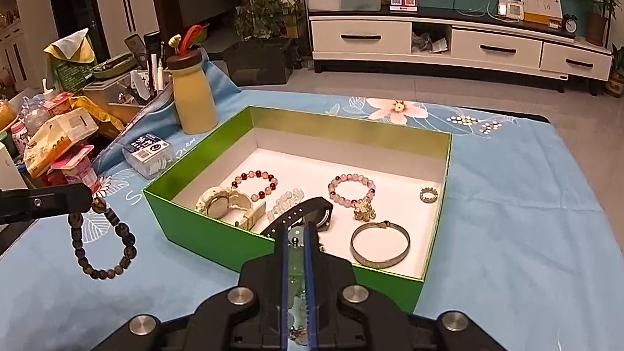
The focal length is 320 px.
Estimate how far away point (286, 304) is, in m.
0.08
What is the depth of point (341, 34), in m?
1.82
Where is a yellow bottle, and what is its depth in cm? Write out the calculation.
Pixel: (191, 89)
Endpoints: (174, 97), (210, 88)
Apparent span = √((210 − 174)² + (97 − 88)²) = 37 px
Real span ≈ 6.5 cm
Distance from the camera = focal length × real span ÷ apparent span = 320 × 6.5 ÷ 37 = 56.2 cm
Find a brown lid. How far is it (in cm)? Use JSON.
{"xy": [191, 59], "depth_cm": 49.8}
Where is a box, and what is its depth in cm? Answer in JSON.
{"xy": [303, 148], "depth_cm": 44.4}
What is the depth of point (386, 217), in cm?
33.9
